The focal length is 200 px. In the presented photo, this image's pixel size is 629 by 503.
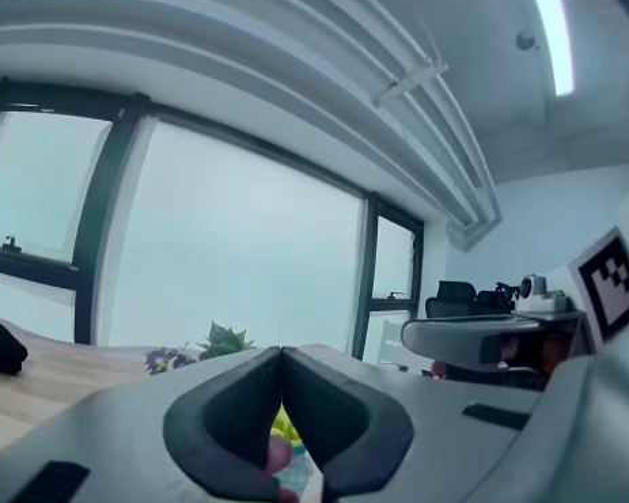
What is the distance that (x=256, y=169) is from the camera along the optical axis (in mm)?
1102

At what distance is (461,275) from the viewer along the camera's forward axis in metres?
2.396

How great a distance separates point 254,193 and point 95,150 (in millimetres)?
851

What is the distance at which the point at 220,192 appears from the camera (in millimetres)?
974

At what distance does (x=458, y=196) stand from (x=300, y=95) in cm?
187.5

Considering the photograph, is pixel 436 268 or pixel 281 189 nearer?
pixel 281 189

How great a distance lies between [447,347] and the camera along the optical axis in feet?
0.421

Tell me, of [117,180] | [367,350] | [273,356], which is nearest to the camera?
[273,356]

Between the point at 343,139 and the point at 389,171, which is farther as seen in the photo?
the point at 389,171

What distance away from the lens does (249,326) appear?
1057 mm

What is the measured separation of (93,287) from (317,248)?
4.064 feet

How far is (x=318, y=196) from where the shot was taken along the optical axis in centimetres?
138.5

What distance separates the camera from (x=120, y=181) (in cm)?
62.7

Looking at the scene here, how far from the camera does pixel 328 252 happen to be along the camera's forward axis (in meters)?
1.427

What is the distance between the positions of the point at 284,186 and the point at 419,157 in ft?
3.485

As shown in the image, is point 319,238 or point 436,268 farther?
point 436,268

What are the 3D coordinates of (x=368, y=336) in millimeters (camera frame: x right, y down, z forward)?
(449, 677, 1588)

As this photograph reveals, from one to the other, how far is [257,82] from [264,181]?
534 mm

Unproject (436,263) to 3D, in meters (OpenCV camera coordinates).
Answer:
(1.262, 0.118, 2.018)

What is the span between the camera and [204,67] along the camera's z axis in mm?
594

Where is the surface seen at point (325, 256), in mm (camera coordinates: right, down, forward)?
(76, 33, 1411)

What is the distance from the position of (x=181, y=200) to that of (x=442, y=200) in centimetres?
235.5

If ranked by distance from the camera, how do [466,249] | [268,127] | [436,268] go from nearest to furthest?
[268,127] < [436,268] < [466,249]
